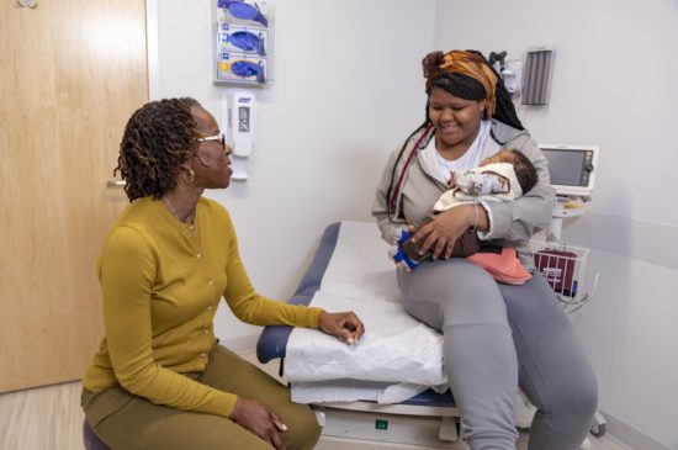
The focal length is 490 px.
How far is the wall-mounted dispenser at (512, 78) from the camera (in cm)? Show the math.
Endpoints: (517, 59), (513, 97)
Actual size ≈ 17.1 cm
Apparent size = √((517 - 513)² + (97 - 59)²) = 38 px
Distance = focal length · actual size / apparent size = 490 · 17.1 / 38 = 220.5 cm
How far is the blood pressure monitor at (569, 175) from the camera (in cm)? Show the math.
Endpoints: (539, 148), (599, 148)
Actual size ≈ 21.7 cm
Apparent size = 599 - 539 = 60 px
Distance = focal length · actual size / apparent size = 490 · 21.7 / 60 = 177.2 cm
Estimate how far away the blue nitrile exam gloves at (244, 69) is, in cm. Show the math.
Endpoints: (231, 68), (261, 68)
Actual size ≈ 14.2 cm
Apparent size = 261 - 231 = 30 px
Distance = focal length · actual size / apparent size = 490 · 14.2 / 30 = 231.9 cm
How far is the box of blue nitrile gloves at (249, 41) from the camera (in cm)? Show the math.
Endpoints: (228, 37), (264, 46)
Actual size ≈ 16.8 cm
Apparent size = √((264 - 228)² + (46 - 37)²) = 37 px
Distance = focal length · actual size / apparent size = 490 · 16.8 / 37 = 222.5 cm
